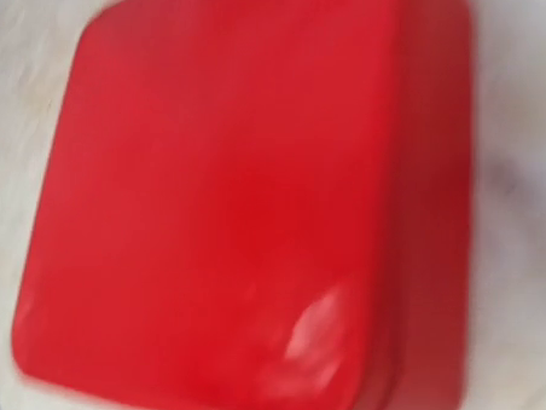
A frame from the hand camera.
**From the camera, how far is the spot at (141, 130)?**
24.0 cm, roughly.

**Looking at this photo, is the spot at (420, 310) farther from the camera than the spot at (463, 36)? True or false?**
False.

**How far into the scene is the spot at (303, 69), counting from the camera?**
19.2 cm or so.

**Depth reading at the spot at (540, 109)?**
Maybe 21.1 cm.

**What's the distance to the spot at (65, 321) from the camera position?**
Its depth is about 23.5 cm.

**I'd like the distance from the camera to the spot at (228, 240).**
I'd estimate 19.2 cm.

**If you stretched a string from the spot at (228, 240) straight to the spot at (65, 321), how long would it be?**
8.9 cm or so.

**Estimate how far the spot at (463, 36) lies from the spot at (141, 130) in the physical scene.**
Just about 12.9 cm.

